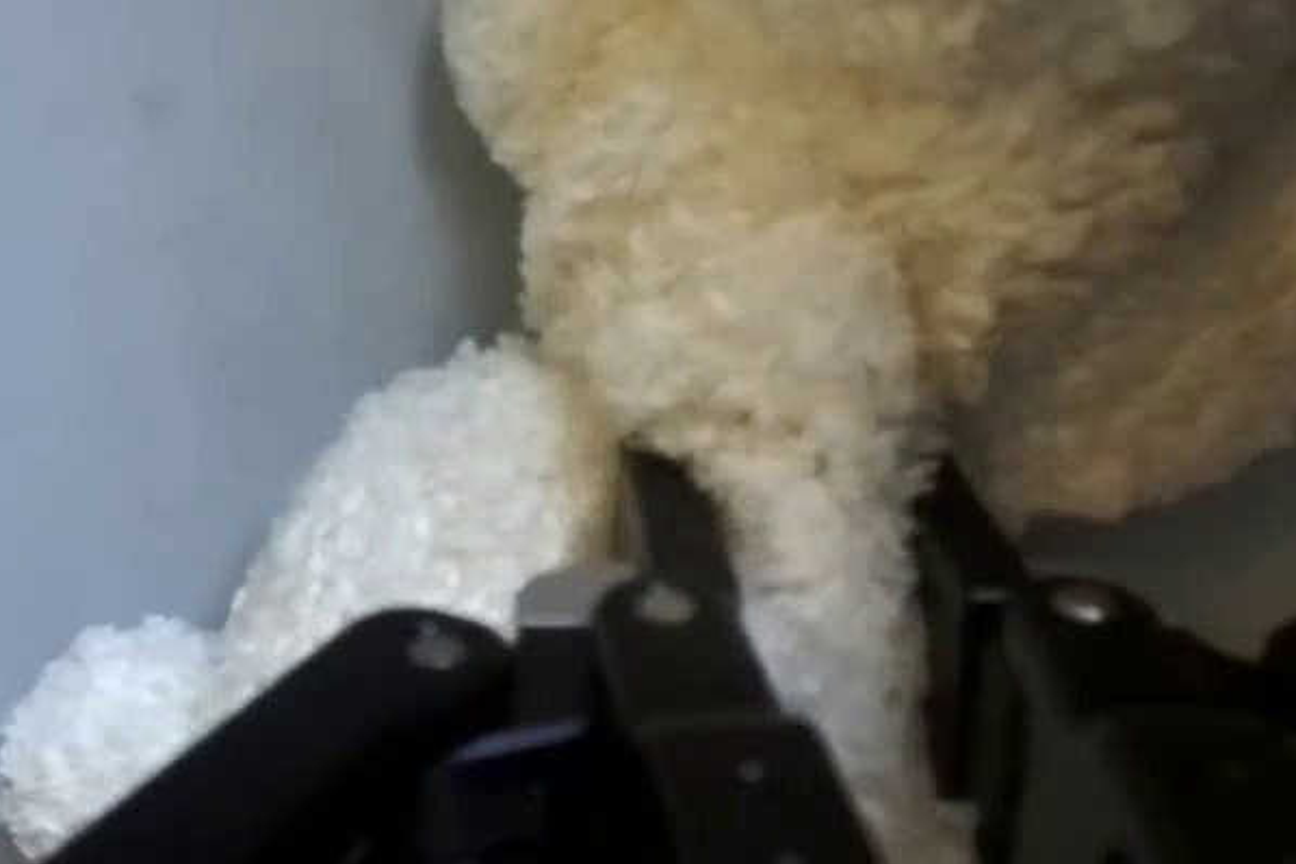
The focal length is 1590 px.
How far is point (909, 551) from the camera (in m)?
0.147
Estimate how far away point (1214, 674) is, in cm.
12.1
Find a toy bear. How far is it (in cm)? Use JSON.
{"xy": [969, 61], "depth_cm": 14.5}
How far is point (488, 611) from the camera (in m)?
0.168
